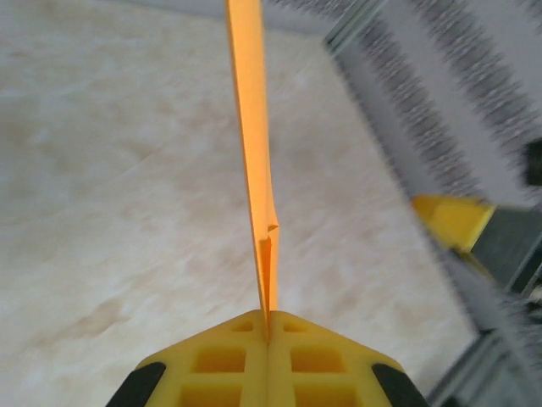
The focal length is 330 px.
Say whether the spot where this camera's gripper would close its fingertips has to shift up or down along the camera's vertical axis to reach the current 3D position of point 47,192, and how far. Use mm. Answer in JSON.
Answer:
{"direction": "up", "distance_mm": 48}

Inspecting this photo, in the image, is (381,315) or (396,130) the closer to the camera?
(381,315)

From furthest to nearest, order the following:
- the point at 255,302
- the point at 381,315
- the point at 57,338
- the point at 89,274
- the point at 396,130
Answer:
the point at 396,130
the point at 381,315
the point at 255,302
the point at 89,274
the point at 57,338

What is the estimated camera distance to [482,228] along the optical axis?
220 mm

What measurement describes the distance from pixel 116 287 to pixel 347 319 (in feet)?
1.030

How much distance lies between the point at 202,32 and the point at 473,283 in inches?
27.68

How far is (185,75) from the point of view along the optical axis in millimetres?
499

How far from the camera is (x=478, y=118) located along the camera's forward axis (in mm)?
619

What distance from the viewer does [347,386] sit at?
2.31 inches

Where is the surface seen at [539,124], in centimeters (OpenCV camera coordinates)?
(45.9, -13.7, 55.1)

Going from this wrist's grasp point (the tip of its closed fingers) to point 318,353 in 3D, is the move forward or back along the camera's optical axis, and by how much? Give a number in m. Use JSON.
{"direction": "back", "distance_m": 0.022}

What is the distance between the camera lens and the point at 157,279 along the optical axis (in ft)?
1.180

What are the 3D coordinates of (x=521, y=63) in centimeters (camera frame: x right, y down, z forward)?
(43.2, -24.2, 55.7)

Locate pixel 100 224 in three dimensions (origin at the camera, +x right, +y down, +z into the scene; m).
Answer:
(-0.175, 0.019, 0.351)

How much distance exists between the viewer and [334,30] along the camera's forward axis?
0.786 metres

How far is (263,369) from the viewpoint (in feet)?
0.206

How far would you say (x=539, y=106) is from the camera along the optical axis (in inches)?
21.58

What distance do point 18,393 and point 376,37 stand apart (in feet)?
2.774

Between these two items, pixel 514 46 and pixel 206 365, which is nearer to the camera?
pixel 206 365

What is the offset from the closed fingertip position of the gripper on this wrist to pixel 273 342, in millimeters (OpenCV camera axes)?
(1, -5, -21)

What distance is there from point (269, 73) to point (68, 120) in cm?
36.2

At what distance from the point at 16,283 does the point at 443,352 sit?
2.009ft

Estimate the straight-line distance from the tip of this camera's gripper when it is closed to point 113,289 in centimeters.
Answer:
28.9

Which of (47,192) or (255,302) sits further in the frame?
(255,302)

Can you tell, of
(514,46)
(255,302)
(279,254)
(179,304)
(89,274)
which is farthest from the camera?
(514,46)

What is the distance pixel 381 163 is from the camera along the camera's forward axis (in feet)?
2.268

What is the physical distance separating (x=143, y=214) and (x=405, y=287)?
44.5 cm
